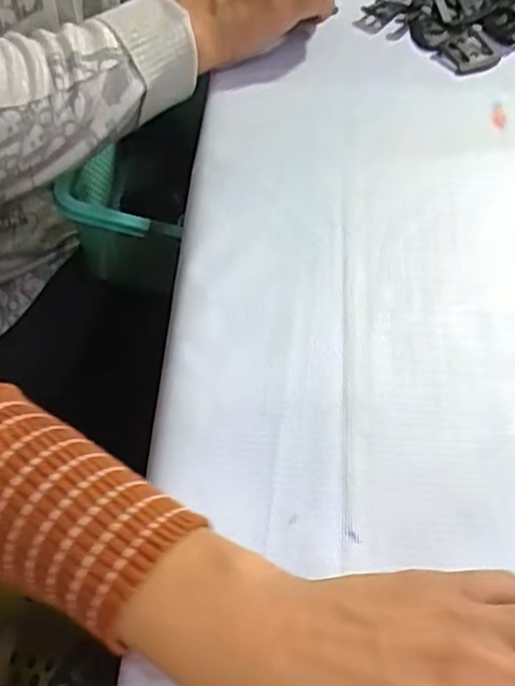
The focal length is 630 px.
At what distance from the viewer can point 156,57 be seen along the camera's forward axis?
456 millimetres

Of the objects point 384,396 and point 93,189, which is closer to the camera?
point 384,396

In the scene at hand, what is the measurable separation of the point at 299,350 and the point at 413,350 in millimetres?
59

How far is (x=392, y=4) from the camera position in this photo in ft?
1.858

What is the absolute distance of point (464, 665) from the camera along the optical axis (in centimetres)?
16.7

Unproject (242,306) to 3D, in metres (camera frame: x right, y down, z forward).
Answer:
(-0.008, -0.018, 0.357)

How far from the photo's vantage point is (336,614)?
18.7 cm

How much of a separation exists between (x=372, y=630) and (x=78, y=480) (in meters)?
0.114

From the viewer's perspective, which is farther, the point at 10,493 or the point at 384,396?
the point at 384,396

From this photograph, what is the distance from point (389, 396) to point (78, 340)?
349mm

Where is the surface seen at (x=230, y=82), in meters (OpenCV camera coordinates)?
(-0.020, -0.185, 0.507)

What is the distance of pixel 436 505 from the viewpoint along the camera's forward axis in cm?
28.1

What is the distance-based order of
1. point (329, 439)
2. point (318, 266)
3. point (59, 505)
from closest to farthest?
1. point (59, 505)
2. point (329, 439)
3. point (318, 266)

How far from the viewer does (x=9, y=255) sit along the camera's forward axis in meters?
0.565

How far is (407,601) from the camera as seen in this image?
18.9cm

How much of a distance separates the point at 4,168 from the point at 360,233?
209 mm

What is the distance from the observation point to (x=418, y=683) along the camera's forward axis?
0.541ft

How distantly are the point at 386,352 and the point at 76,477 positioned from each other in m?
0.181

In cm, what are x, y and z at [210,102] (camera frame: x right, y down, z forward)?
(-3.5, -16.6, 49.3)

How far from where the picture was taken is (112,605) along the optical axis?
19.3cm

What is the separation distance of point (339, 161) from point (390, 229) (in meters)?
0.069

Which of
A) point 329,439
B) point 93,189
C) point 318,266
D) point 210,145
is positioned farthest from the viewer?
point 93,189

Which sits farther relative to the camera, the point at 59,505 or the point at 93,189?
the point at 93,189
